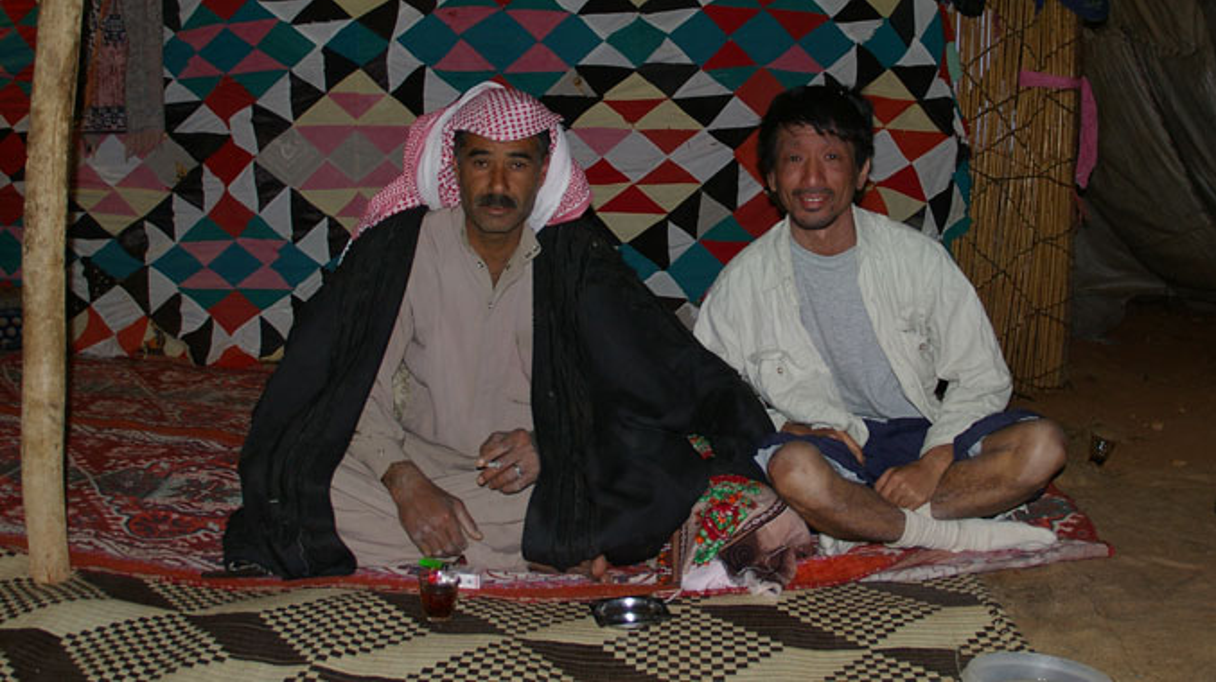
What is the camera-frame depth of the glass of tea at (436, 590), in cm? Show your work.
Edge pixels: (438, 560), (438, 621)
Actual span parallel to the image plane ≈ 12.3 cm
Apparent span = 621 - 560 = 61 px
Focal length ≈ 1040 px
Distance = focal length · actual span / apparent span = 1040 · 12.3 / 61 = 209.7 cm
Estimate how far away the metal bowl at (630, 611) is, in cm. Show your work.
Edge pixels: (591, 615), (668, 608)
Actual span parallel to the image plane ≈ 16.0 cm
Apparent span = √((668 - 591)² + (615 - 608)²) = 77 px
Distance = focal length · actual span / apparent span = 1040 · 16.0 / 77 = 216.1 cm
